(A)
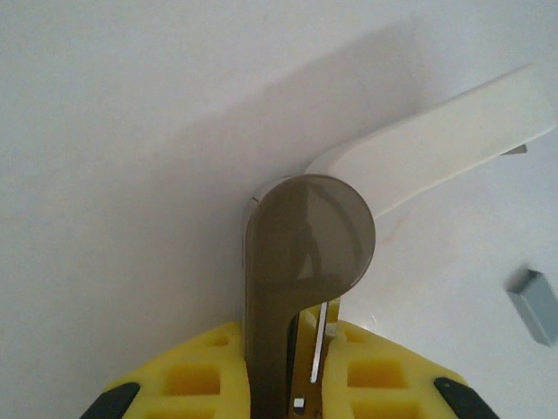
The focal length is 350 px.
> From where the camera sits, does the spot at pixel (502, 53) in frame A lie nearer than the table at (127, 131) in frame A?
no
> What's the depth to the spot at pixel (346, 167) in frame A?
~72 mm
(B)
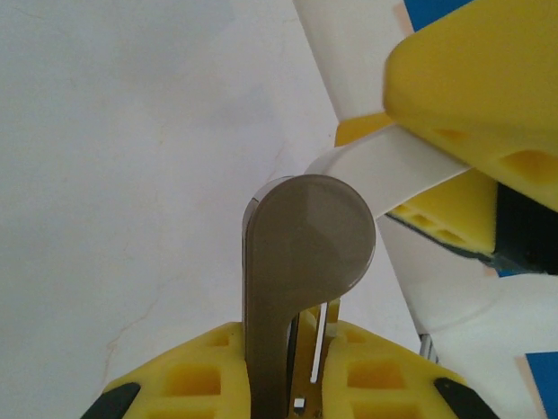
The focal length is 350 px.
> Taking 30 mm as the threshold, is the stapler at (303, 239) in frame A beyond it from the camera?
yes
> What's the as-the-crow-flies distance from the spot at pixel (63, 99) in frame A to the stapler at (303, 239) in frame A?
~67 mm
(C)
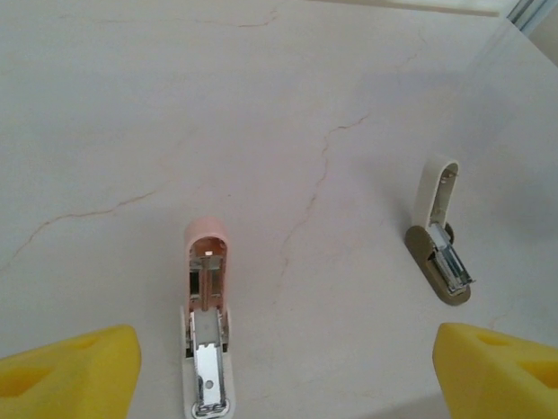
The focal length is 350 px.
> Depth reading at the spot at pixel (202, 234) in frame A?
~95 mm
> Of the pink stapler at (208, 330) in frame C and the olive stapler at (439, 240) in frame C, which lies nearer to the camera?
the pink stapler
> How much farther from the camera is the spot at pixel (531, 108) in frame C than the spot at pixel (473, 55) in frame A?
344 mm
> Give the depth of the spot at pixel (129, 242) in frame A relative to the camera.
~89 mm
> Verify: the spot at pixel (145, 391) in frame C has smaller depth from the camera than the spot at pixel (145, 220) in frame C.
yes
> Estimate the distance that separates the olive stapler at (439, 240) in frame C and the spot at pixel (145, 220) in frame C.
~215 mm
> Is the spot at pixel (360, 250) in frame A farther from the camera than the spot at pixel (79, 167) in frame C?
no
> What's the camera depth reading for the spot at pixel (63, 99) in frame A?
~85 mm
